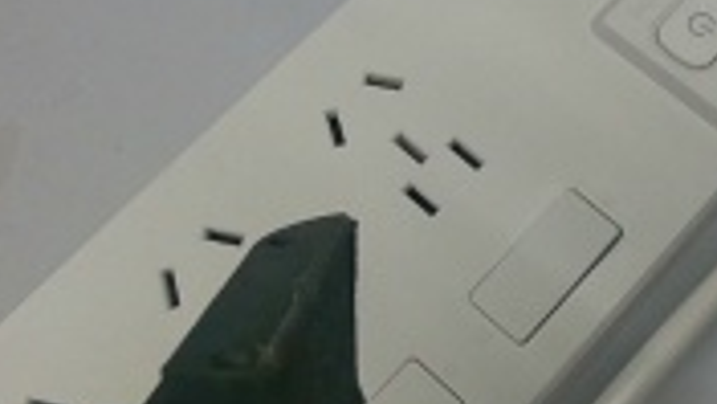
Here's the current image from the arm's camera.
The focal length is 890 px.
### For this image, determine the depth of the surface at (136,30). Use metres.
about 0.229 m

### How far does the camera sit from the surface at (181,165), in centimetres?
about 18.6 cm

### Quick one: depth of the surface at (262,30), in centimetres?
about 22.2 cm

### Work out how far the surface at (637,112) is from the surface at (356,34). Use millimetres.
about 61 mm

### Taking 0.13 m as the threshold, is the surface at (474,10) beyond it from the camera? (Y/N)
Y

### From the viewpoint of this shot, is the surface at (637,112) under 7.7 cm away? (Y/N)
N

